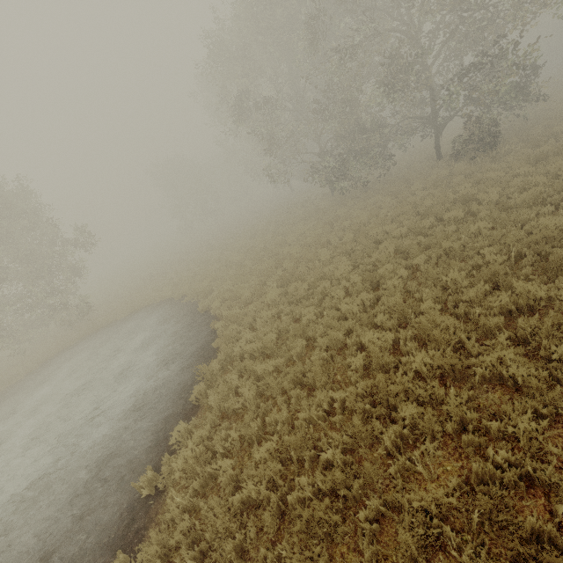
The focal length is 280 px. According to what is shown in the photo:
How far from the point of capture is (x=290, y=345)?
8000 millimetres

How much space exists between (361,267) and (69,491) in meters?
10.7

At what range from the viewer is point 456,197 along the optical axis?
43.1 feet

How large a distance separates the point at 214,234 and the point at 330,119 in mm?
20654

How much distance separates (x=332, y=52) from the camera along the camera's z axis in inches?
633

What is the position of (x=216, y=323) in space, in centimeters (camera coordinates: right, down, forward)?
(-267, 173, 1163)

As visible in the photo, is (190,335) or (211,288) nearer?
(190,335)

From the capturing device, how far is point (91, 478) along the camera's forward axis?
712 centimetres

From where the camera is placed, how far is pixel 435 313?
6.32 m

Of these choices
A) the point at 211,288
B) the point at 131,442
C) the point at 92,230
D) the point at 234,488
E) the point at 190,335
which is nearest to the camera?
the point at 234,488

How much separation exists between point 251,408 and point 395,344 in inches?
147

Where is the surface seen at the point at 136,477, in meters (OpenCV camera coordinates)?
(-3.34, 4.52, 6.50)

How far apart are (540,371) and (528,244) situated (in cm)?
474

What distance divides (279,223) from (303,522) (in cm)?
2259

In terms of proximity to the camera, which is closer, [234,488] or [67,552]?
[234,488]

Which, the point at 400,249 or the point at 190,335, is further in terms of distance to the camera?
the point at 190,335

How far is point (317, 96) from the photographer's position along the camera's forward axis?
83.9 ft

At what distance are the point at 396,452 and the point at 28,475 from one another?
10620 mm

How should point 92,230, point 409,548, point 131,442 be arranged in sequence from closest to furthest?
point 409,548
point 131,442
point 92,230

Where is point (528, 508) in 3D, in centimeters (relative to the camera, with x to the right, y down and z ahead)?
(302, 278, 345)

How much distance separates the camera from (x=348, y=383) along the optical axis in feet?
20.7

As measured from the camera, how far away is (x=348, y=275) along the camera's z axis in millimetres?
10102

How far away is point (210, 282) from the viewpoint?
16.7 meters
